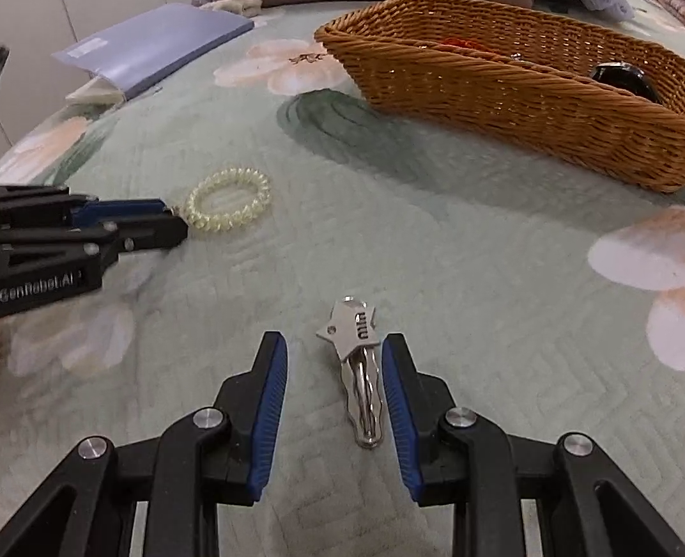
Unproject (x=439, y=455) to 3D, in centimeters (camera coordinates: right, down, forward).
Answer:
(2.1, 3.8, 7.6)

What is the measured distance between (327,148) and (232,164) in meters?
0.064

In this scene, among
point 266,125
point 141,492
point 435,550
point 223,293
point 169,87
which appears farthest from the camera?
point 169,87

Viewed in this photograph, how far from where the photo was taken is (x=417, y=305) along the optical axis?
161mm

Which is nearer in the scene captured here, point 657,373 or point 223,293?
point 657,373

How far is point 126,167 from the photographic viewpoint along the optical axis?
0.884 feet

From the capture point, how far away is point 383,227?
192 millimetres

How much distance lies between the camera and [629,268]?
0.510 ft

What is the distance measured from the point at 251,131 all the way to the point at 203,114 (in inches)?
2.90

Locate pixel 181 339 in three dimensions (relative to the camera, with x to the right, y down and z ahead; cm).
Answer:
(-7.1, 2.8, 16.3)

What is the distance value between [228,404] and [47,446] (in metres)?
0.125

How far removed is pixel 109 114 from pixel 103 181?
162 millimetres

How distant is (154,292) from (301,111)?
18.1 centimetres

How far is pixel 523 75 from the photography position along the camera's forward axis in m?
0.168

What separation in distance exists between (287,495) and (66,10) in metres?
1.413

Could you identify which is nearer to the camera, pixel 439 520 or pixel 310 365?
pixel 439 520

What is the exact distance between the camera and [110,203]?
0.191m

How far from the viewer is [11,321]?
0.586ft

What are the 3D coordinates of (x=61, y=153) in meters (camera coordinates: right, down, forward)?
(-0.294, -0.124, 0.316)

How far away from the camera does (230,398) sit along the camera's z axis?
0.290 ft

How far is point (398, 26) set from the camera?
30.0 cm

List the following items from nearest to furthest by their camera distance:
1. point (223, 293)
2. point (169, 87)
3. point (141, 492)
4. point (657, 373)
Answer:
point (141, 492), point (657, 373), point (223, 293), point (169, 87)

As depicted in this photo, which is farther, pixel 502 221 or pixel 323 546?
pixel 502 221
